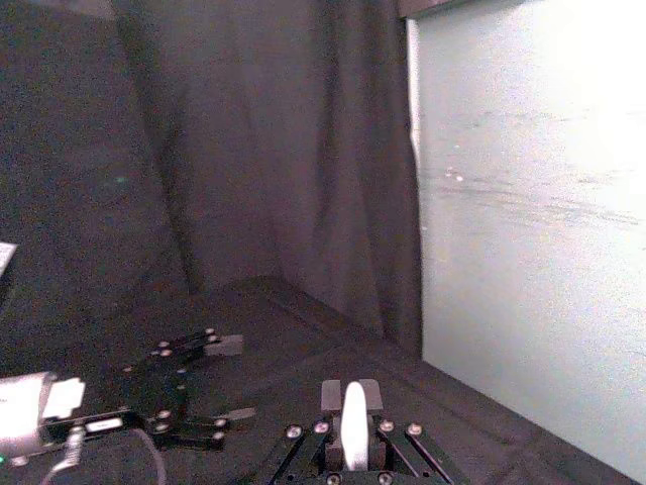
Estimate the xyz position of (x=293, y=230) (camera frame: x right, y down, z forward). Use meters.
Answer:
(-0.062, -0.026, 0.842)

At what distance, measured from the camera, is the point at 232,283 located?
830 millimetres

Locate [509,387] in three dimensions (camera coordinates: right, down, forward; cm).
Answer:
(36.9, 28.6, 78.0)

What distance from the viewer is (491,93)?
665 mm

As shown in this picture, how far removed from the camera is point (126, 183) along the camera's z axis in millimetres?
680

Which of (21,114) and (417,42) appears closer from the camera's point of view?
(21,114)

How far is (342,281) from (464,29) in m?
0.537

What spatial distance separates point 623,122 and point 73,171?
81.4 cm

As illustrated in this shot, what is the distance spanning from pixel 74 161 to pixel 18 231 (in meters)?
0.140

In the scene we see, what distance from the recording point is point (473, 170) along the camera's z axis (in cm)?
72.8

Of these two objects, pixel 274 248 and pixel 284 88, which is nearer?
pixel 284 88

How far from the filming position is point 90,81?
2.027 ft

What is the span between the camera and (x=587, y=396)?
0.657 m

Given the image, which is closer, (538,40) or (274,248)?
(538,40)

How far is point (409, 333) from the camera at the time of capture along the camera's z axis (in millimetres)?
905

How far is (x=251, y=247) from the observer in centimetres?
82.9

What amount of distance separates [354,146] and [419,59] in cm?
20.4
